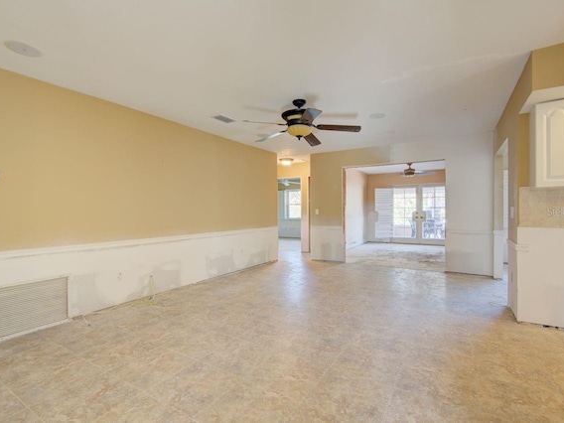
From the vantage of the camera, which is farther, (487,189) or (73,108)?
(487,189)

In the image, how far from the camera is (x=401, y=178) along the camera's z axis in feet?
34.3

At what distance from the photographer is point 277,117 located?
433 cm

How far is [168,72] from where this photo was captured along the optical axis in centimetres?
296

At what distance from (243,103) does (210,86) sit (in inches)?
23.0

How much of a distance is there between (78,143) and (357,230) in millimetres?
8701

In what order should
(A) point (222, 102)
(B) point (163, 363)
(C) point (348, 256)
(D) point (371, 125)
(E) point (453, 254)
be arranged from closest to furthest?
(B) point (163, 363)
(A) point (222, 102)
(D) point (371, 125)
(E) point (453, 254)
(C) point (348, 256)

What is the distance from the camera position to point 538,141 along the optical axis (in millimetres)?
2930

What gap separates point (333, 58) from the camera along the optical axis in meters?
2.71

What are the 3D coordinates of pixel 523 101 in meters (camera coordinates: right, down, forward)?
(2.42, -1.10, 2.97)

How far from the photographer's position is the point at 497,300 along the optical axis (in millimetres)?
4014

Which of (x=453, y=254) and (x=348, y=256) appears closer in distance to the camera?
(x=453, y=254)

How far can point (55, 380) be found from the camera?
2.11m

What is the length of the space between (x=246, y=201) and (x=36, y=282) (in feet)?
12.4

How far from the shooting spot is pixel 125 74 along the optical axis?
298 cm

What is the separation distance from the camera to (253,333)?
2.94m

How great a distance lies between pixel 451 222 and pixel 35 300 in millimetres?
6498

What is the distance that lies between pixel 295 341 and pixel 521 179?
9.68ft

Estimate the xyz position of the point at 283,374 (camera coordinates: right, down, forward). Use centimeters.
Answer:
(1, 124, 221)

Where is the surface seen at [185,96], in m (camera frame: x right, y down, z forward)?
(-1.20, -1.41, 3.56)

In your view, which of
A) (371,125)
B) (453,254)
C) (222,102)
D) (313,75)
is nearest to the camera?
(313,75)

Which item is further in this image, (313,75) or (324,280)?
(324,280)

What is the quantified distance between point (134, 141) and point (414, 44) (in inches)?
138
